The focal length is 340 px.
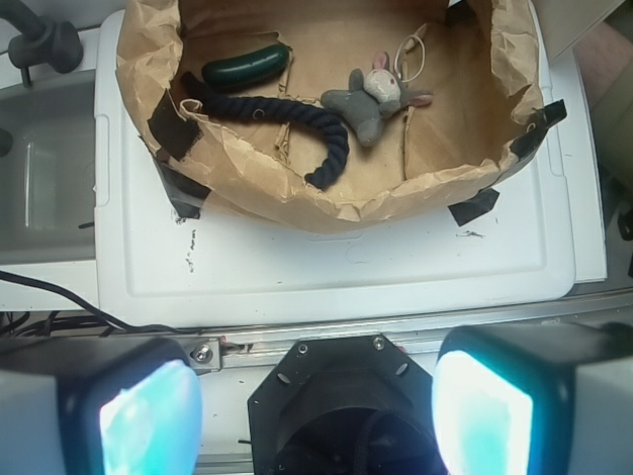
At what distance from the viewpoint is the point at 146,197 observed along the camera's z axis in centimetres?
28.0

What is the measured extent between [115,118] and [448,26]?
0.306m

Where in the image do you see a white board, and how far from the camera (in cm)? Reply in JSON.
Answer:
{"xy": [350, 267], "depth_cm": 28.0}

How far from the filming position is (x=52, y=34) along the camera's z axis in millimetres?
266

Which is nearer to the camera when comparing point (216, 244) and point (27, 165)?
point (216, 244)

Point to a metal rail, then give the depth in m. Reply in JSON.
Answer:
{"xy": [400, 321], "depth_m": 0.279}

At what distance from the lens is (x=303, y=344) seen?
26.6 centimetres

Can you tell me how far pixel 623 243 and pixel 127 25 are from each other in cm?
42.3

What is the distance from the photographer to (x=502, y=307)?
0.281 meters

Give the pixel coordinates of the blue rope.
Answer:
(284, 119)

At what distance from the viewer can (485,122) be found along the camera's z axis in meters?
0.269

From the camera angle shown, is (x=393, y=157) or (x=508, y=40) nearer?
(x=508, y=40)

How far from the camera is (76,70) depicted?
0.985ft

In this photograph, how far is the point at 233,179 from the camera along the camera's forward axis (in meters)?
0.167

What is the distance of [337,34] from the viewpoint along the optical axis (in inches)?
11.43

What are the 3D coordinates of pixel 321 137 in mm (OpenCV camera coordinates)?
(4, -84, 283)

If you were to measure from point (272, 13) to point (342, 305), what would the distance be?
259 mm

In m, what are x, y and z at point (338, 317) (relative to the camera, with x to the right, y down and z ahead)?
(0.018, 0.067, 0.277)

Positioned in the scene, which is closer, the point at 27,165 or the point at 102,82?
the point at 102,82

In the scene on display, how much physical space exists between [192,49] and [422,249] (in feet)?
0.873
